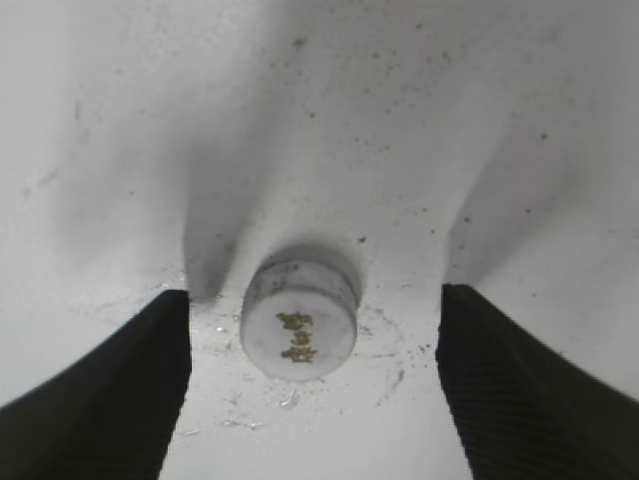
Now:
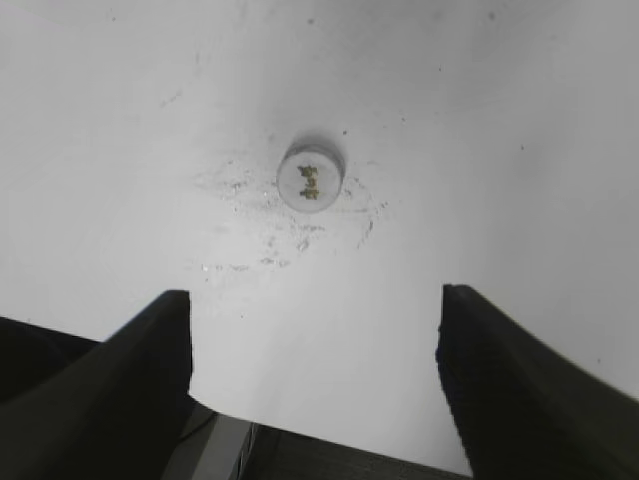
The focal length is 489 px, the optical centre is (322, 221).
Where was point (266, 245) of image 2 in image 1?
[228, 403]
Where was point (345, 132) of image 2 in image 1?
[362, 239]
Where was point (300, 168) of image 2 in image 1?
[281, 316]
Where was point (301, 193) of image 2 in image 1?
[284, 354]
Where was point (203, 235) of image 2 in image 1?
hidden
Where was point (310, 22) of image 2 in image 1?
[294, 49]
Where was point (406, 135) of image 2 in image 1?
[471, 245]
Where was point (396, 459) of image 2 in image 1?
out of view
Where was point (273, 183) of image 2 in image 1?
[235, 317]
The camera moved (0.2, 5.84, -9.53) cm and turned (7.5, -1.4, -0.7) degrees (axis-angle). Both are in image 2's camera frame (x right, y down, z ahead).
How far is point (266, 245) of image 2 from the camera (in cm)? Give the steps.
Match in image 1: (228, 403)
Lens distortion: small
Without the rotation = (228, 403) rotated by (-7.5, 1.4, 0.7) degrees = (232, 478)
Shift in y = 478 − 245 = 233 px
Pixels from centre = 478 − 221 = 257 px
Depth = (focal length × move down − pixels from centre × move ahead) / shift = (489 × 5.84 − 257 × (-9.53)) / 233 = (2855.76 − (-2449.21)) / 233 = 5304.97 / 233 = 22.8 cm
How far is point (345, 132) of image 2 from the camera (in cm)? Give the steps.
Match in image 1: (362, 239)
Lens distortion: small
Without the rotation = (362, 239) rotated by (-7.5, 1.4, 0.7) degrees = (374, 304)
Shift in y = 304 − 132 = 172 px
Pixels from centre = 304 − 221 = 83 px
Depth = (focal length × move down − pixels from centre × move ahead) / shift = (489 × 5.84 − 83 × (-9.53)) / 172 = (2855.76 − (-790.99)) / 172 = 3646.75 / 172 = 21.2 cm
